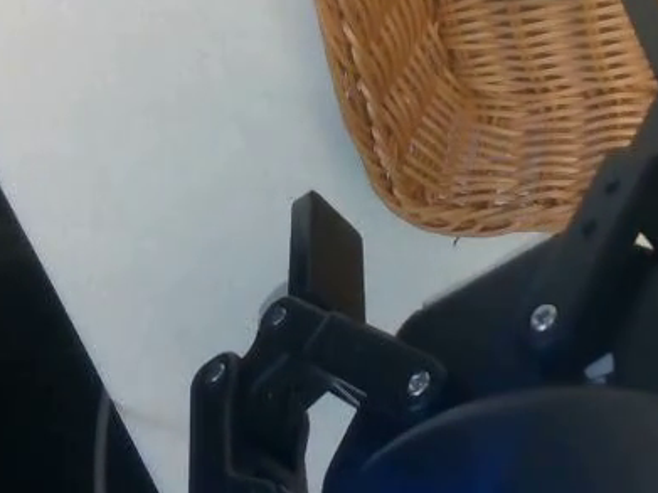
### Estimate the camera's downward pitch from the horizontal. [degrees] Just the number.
50

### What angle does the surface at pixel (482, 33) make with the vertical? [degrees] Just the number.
89

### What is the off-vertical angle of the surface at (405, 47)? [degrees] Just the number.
21

